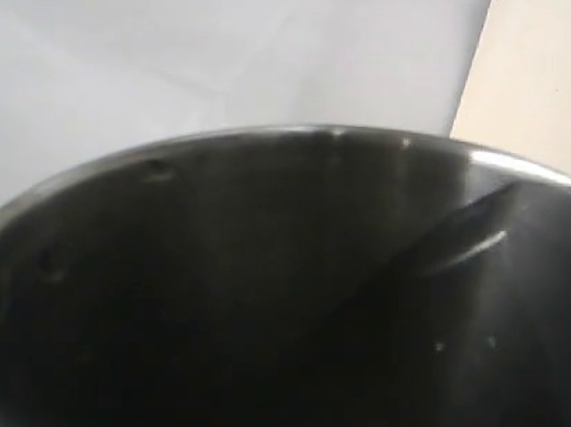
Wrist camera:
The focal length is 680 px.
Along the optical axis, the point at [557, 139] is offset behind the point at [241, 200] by 29.5 centimeters.
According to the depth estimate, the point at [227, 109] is 47.1 centimeters from the camera.
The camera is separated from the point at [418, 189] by 12.9 centimeters.
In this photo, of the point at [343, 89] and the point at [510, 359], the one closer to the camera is the point at [510, 359].
